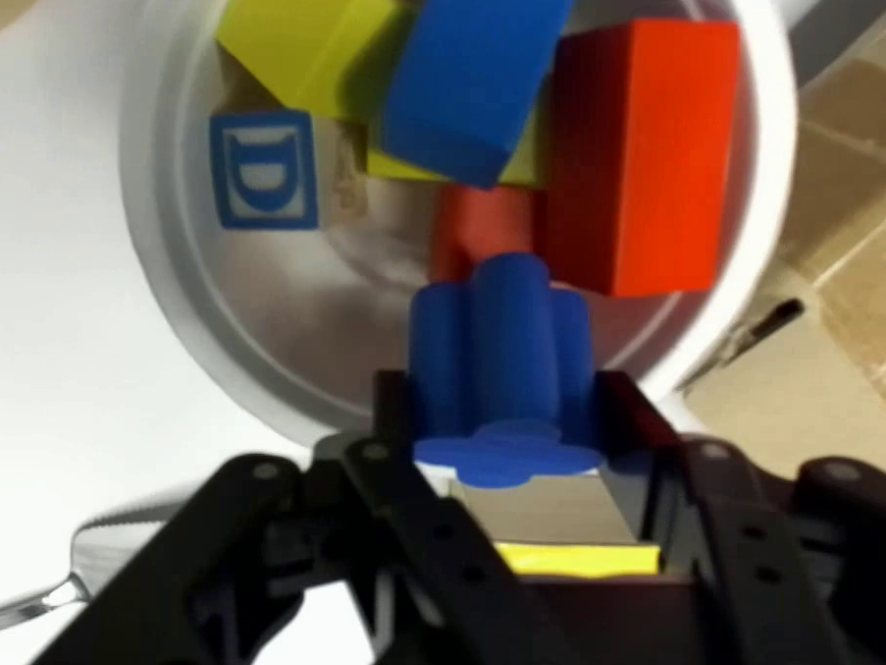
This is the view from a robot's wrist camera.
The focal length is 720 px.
- If this photo were flipped top-to-bottom, which side of the red block at x=673, y=159 would the blue lobed block at x=511, y=356 be on: right or left?
- Left.
- With x counting up from the image's left edge, would assigning the blue lobed block at x=511, y=356's x to the red block at x=673, y=159 by mistake give an x that is too small or too large?
- Too small.
- Does a leftward nudge carry the letter block at x=264, y=170 away from the centre or toward the centre of the image?
- Away from the centre.
